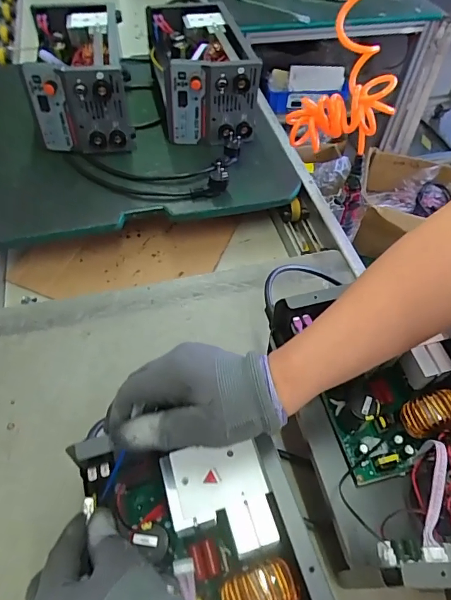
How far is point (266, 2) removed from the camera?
1.29 m

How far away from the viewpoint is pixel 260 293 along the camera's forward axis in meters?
0.65

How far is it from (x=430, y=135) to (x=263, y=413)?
98.45 inches

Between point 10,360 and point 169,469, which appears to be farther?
point 10,360

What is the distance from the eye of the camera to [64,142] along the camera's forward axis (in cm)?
78.8

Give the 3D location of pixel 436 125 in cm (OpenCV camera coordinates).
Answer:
(117.0, -96.9, 235.9)

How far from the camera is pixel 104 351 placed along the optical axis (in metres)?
0.58

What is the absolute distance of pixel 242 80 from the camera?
75.6cm

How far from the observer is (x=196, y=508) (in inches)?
13.27

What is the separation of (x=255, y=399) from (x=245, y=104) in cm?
65.4

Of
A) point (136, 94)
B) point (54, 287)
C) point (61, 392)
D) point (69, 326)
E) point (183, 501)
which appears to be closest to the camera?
point (183, 501)

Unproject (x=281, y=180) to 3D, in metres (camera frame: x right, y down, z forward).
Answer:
(0.106, -0.226, 0.804)

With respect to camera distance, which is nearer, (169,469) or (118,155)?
(169,469)

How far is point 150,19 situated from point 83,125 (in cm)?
30.5

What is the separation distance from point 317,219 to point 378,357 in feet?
1.60

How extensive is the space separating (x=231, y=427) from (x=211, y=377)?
0.124 feet

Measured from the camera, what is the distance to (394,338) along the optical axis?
33.5cm

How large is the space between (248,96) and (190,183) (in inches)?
7.72

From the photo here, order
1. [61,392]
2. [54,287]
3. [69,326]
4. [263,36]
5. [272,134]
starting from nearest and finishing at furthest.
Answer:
[61,392], [69,326], [54,287], [272,134], [263,36]

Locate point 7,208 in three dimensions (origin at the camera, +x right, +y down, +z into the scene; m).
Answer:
(-0.369, -0.154, 0.723)

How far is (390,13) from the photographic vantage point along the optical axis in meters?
1.32

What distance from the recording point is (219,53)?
0.81m

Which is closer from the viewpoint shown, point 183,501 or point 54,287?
point 183,501
